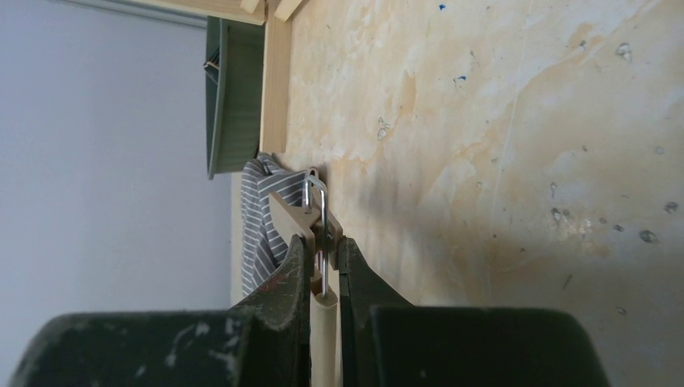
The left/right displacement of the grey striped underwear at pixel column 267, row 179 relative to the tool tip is 6.3 centimetres to the left.
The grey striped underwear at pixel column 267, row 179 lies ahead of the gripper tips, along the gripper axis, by 13.5 centimetres.
